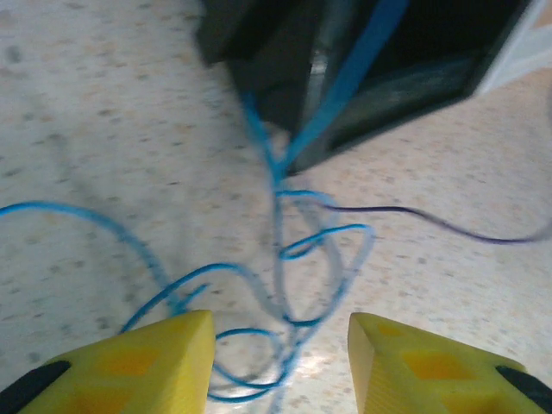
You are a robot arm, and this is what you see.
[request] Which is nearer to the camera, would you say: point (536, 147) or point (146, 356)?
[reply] point (146, 356)
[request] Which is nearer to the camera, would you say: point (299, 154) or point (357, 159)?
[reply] point (299, 154)
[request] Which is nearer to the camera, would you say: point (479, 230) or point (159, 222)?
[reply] point (159, 222)
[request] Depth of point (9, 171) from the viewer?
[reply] approximately 0.101 m
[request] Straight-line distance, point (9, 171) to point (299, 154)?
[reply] approximately 0.088 m
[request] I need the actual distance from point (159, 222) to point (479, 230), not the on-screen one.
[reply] approximately 0.193 m
